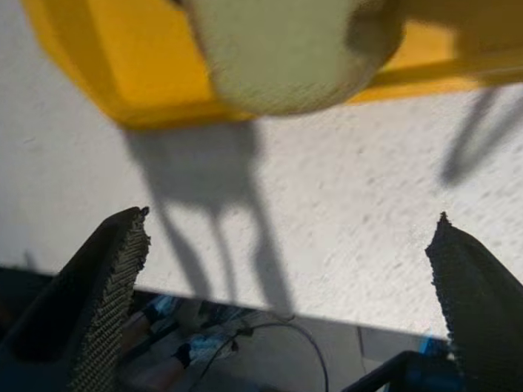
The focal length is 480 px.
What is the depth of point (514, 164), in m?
0.22
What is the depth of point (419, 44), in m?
0.21
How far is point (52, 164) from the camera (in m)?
0.44
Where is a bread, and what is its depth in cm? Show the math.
Pixel: (286, 47)
Edge pixels: (201, 51), (395, 51)
Apparent span = 395 - 201 = 194 px
Real span ≈ 9.1 cm
Distance = focal length * real span / apparent span = 480 * 9.1 / 194 = 22.5 cm
